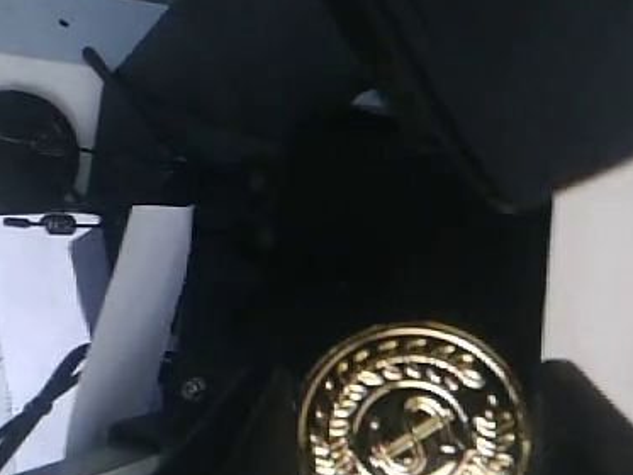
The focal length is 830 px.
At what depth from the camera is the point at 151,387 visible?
0.32m

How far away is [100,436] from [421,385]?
18.3cm

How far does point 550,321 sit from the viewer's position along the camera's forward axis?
0.31 metres

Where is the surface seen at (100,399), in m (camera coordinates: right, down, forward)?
(-0.066, 0.050, 0.273)

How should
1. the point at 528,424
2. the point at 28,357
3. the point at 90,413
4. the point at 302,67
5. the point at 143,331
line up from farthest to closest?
the point at 28,357, the point at 302,67, the point at 143,331, the point at 90,413, the point at 528,424

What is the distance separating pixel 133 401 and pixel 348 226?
176 millimetres

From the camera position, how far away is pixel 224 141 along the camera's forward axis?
0.46 m

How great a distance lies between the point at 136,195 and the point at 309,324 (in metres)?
0.12

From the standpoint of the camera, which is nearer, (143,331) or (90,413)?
(90,413)

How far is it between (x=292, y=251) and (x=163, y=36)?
0.14m

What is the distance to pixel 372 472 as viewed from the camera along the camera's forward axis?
4.63 inches

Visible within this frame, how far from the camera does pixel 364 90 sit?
1.388 ft

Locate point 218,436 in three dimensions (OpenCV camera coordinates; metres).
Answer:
(-0.011, 0.022, 0.097)

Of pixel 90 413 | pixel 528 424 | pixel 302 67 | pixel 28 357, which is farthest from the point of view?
pixel 28 357

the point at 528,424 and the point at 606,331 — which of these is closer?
the point at 528,424

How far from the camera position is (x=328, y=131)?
451 mm

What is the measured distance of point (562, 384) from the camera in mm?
105

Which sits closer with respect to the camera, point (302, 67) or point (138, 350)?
point (138, 350)

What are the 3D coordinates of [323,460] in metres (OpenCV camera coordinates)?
(0.001, 0.031, 0.118)

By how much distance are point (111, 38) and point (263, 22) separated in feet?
0.54

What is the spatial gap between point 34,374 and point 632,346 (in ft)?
1.09

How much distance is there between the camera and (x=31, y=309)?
0.48 m

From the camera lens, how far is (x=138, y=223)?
267mm
